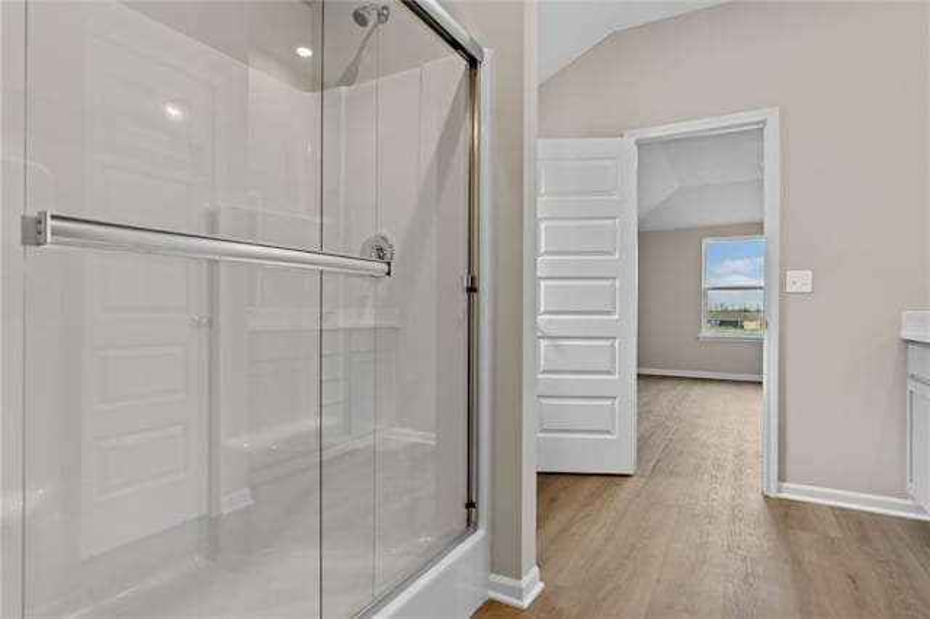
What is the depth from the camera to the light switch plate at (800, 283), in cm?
277.8
